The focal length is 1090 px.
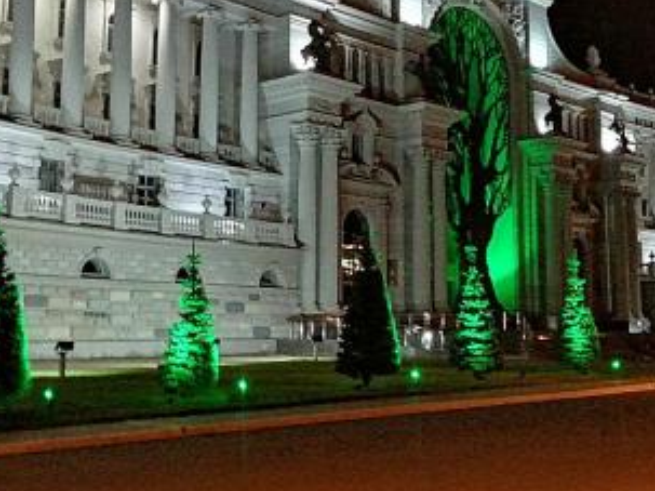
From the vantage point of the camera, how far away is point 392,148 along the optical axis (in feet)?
195

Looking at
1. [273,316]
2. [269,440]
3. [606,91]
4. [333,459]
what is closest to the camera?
[333,459]

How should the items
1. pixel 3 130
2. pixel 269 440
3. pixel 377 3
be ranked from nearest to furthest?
pixel 269 440 < pixel 3 130 < pixel 377 3

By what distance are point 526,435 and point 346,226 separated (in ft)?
121

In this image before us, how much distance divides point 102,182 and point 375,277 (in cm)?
1673

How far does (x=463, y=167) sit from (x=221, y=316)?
86.6ft

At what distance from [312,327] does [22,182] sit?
1517cm

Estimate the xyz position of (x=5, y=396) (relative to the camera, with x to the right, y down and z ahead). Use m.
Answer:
(-6.71, 3.13, 23.40)

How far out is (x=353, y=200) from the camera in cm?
5657

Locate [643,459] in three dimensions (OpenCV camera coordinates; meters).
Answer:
(4.81, 3.25, 16.64)

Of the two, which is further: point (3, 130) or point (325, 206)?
point (325, 206)

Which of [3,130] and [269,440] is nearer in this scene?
[269,440]

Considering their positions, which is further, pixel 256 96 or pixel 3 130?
pixel 256 96

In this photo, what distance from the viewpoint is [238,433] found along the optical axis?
22.1 meters

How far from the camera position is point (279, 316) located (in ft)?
169

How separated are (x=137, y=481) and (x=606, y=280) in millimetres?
63197

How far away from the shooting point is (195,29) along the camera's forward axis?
5306 centimetres

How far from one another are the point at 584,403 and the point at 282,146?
27.5 m

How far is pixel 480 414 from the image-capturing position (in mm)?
26607

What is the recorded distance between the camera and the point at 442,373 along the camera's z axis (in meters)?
39.8

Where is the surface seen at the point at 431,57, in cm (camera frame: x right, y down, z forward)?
(631, -1143, 6536)

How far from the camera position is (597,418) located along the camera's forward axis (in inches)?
959

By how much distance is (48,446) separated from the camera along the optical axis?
19659mm
